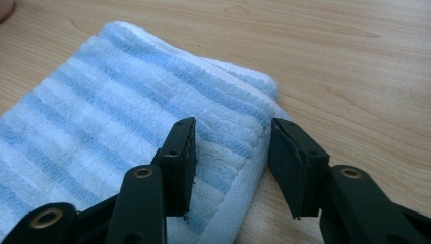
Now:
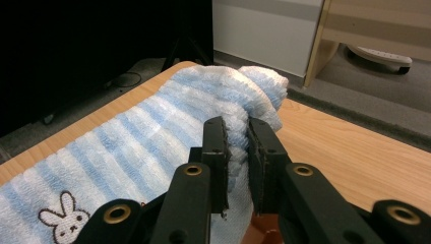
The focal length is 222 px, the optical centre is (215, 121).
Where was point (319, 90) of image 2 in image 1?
out of view
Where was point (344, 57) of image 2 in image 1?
out of view
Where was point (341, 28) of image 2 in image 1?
out of view
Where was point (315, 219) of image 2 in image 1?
on the gripper
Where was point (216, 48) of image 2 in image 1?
out of view
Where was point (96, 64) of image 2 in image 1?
out of view
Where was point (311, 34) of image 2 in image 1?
out of view
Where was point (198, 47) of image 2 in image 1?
out of view
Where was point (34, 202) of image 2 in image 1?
out of view
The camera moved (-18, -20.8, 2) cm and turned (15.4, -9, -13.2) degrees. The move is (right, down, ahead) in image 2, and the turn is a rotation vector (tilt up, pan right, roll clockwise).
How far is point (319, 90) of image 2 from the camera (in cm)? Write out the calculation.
Same point in image 1: out of view, so can't triangulate
Depth by eye ≈ 135.2 cm
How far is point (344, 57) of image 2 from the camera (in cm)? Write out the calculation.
Same point in image 1: out of view, so can't triangulate
Depth by eye ≈ 162.3 cm
